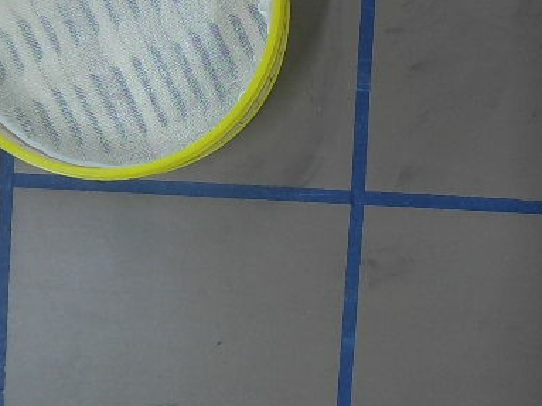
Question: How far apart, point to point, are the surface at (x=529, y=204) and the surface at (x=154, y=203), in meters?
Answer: 0.27

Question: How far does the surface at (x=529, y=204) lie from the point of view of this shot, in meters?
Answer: 0.46

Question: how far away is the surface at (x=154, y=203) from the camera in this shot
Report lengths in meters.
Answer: 0.47

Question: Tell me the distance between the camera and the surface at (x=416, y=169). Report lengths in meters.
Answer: 0.46

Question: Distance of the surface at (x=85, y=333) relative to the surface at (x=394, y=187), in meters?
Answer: 0.24

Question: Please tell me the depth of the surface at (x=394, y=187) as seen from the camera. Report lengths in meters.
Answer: 0.46

